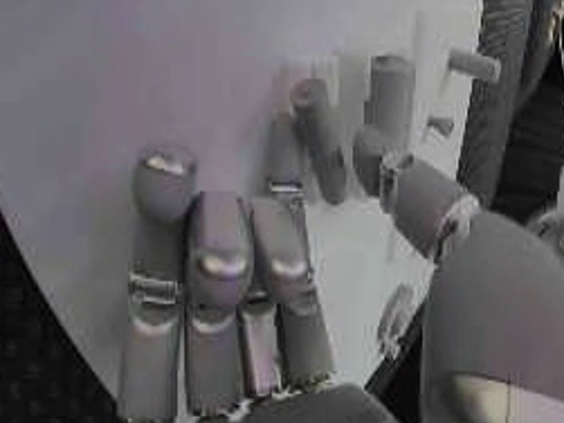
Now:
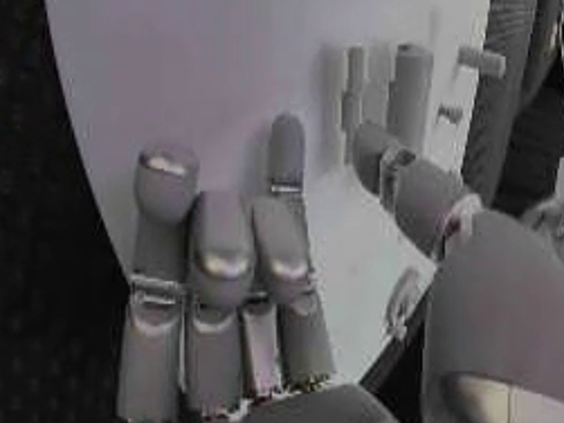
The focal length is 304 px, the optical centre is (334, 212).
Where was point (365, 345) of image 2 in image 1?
[358, 362]
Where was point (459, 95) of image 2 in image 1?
[451, 104]
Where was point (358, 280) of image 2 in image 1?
[347, 300]
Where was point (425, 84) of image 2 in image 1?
[413, 99]
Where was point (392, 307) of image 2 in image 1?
[385, 322]
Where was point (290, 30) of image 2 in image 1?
[257, 49]
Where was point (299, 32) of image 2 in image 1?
[268, 50]
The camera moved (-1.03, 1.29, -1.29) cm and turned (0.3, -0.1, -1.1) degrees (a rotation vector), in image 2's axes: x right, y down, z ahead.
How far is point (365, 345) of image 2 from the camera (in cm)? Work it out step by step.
In image 1: (358, 362)
Lens distortion: too large to triangulate
Depth by eye ≈ 32.6 cm
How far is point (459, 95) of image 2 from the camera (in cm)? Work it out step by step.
In image 1: (451, 104)
Lens distortion: too large to triangulate
Depth by eye ≈ 30.0 cm
